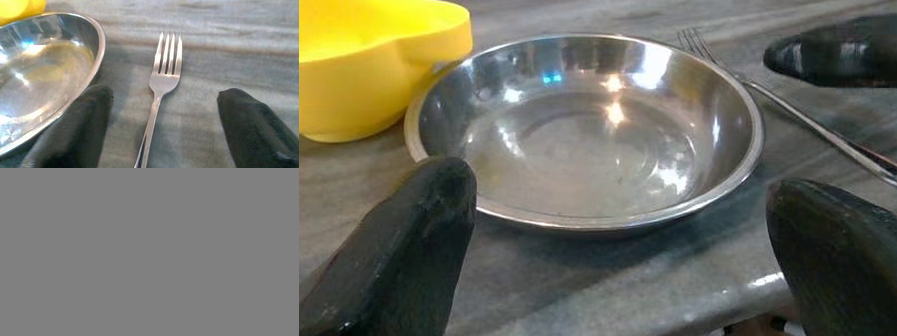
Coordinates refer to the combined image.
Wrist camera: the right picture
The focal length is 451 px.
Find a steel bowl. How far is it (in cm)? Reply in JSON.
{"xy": [587, 130], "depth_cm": 24.0}
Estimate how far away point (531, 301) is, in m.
0.161
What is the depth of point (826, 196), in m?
0.084
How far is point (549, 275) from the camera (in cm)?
17.1
